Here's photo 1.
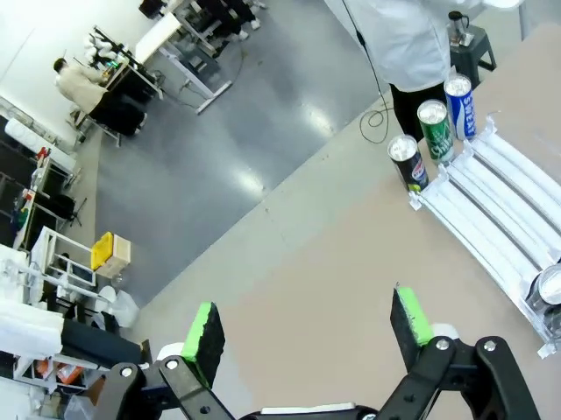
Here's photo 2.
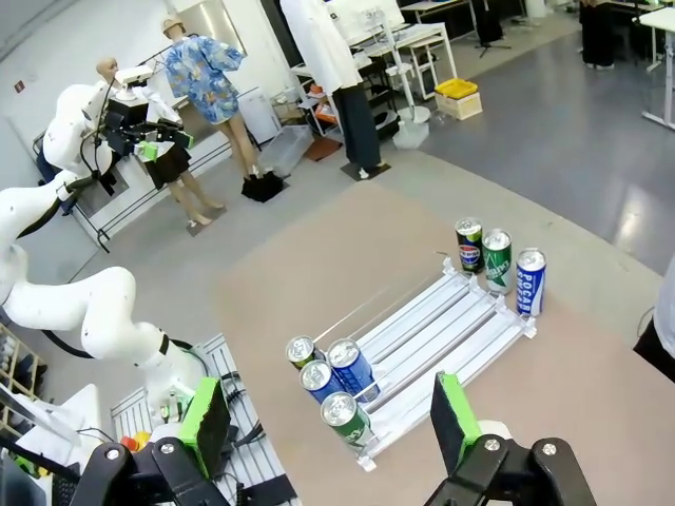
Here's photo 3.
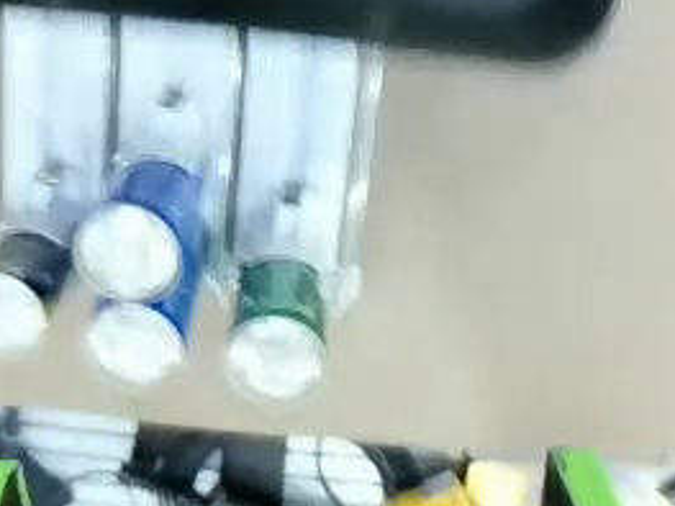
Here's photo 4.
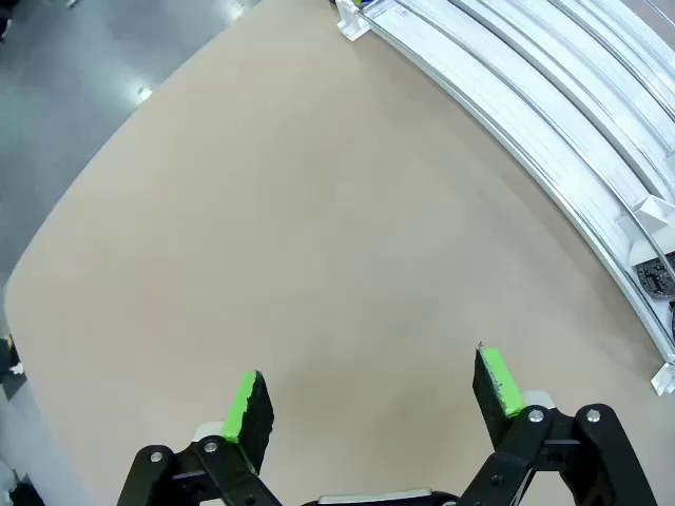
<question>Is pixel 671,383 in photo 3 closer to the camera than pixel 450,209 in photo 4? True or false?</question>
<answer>false</answer>
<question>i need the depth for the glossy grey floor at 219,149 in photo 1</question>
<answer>approximately 2.6 m</answer>
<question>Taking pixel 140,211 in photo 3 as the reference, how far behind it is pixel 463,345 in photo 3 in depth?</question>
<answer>approximately 0.2 m</answer>
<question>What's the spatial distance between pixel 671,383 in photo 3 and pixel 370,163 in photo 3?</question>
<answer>approximately 0.3 m</answer>
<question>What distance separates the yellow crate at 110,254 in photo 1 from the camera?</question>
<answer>approximately 2.4 m</answer>
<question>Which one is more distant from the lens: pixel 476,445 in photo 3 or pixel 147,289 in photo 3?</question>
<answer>pixel 476,445 in photo 3</answer>
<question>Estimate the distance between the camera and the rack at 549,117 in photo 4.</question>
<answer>approximately 0.2 m</answer>
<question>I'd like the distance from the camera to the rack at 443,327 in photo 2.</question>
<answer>approximately 0.7 m</answer>
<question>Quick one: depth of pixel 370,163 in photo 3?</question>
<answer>approximately 0.6 m</answer>
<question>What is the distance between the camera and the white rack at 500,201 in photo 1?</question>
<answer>approximately 0.5 m</answer>
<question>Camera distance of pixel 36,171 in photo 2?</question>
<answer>approximately 3.1 m</answer>
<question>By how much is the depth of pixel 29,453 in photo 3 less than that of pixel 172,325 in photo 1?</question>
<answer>1.1 m</answer>
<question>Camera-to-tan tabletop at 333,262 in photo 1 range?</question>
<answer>approximately 0.6 m</answer>
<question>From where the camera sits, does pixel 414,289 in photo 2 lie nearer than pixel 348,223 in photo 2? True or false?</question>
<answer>true</answer>
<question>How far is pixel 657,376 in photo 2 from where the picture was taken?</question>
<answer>approximately 0.5 m</answer>
